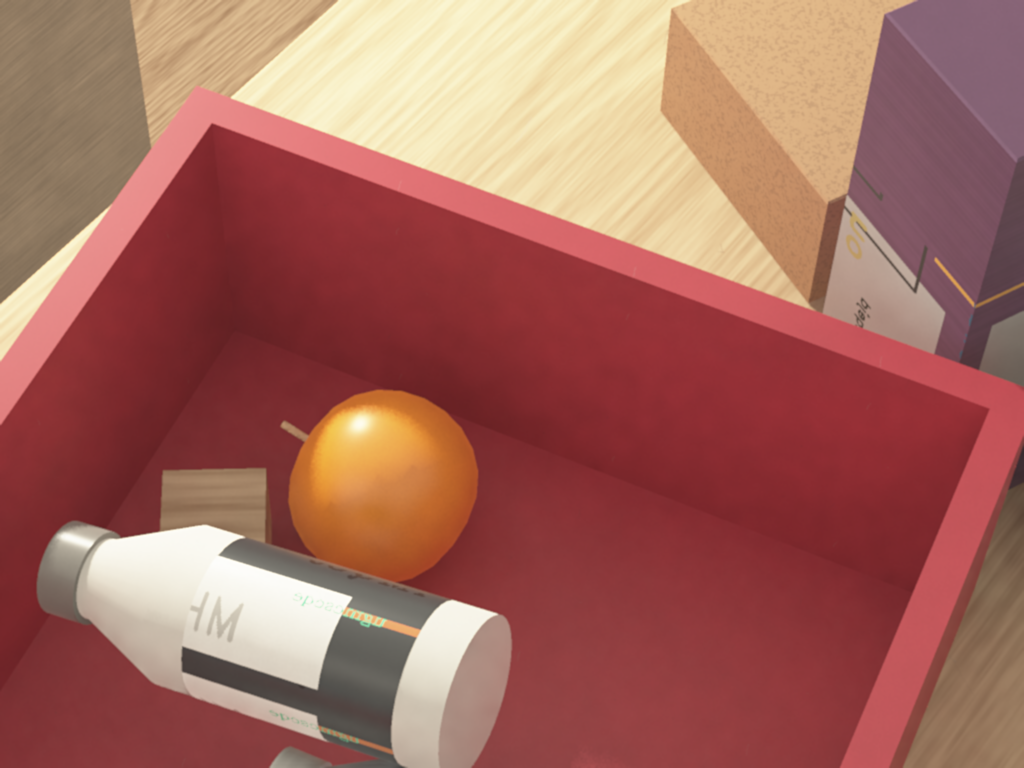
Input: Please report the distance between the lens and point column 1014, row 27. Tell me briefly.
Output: I'd say 758 millimeters.
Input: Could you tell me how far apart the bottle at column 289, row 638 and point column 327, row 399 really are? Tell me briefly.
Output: Around 203 millimeters, point to point.
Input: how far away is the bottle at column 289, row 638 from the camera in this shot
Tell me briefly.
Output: Looks like 733 millimeters.
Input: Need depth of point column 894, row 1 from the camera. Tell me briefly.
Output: About 968 millimeters.
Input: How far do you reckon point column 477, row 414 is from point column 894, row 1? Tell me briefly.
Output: ~232 millimeters
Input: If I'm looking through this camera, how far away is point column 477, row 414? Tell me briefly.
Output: The camera is 913 millimeters from point column 477, row 414.
